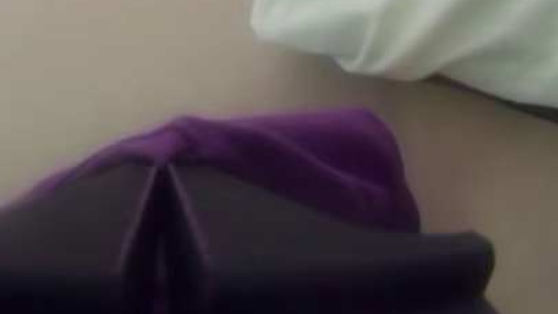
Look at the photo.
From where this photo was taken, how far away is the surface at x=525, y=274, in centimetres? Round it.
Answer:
26 cm.
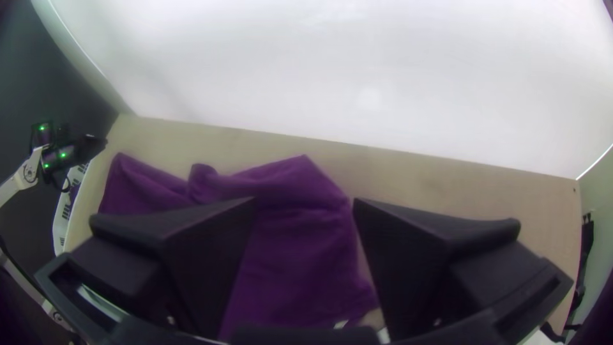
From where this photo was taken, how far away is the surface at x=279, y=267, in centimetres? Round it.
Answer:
20 cm.
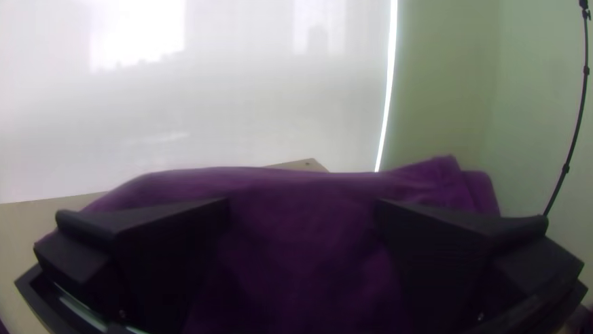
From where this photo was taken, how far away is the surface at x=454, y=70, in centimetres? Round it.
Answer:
40 cm.
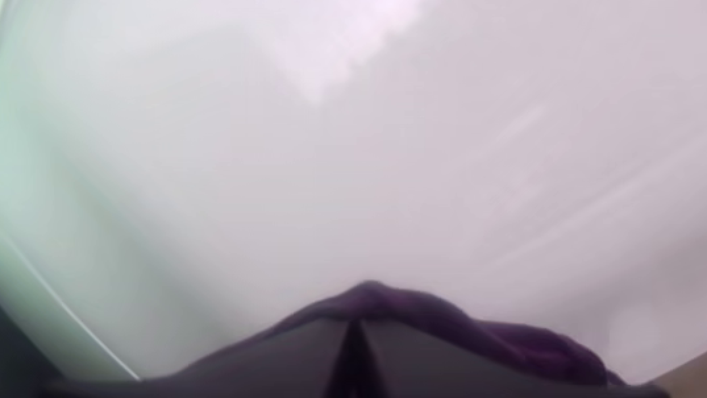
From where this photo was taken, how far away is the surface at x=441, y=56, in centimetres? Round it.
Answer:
54 cm.
